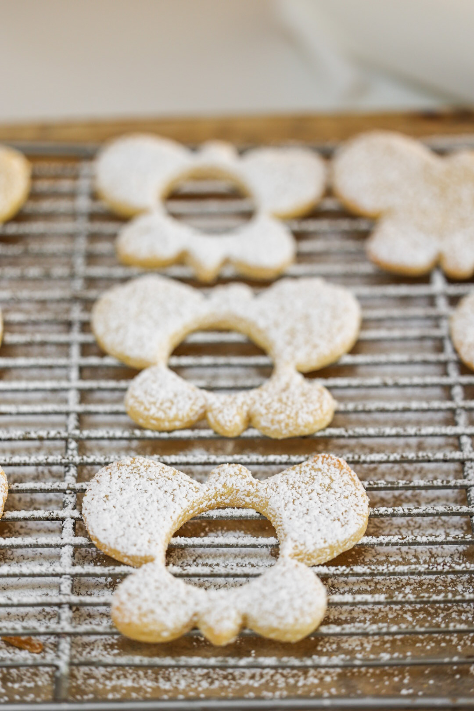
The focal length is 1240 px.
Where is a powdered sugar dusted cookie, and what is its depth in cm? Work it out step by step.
Pixel: (176, 497)
Endpoints: (97, 546), (361, 535)
Apparent span = √((361 - 97)² + (546 - 535)²) = 264 px
True span ≈ 7.3 cm
Distance from the camera = focal length · true span / apparent span = 1240 · 7.3 / 264 = 34.3 cm
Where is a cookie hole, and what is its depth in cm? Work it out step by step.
Pixel: (224, 549)
Endpoints: (166, 554), (277, 546)
Apparent span = √((277 - 166)² + (554 - 546)²) = 111 px
True span ≈ 3.2 cm
Distance from the camera = focal length · true span / apparent span = 1240 · 3.2 / 111 = 35.7 cm
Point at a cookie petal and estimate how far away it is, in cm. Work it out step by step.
Pixel: (138, 508)
Endpoints: (89, 535), (192, 479)
Apparent span = √((192 - 89)² + (535 - 479)²) = 117 px
True span ≈ 3.3 cm
Distance from the camera = focal length · true span / apparent span = 1240 · 3.3 / 117 = 35.0 cm
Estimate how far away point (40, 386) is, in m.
0.383
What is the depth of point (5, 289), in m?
0.421
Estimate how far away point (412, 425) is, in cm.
38.1
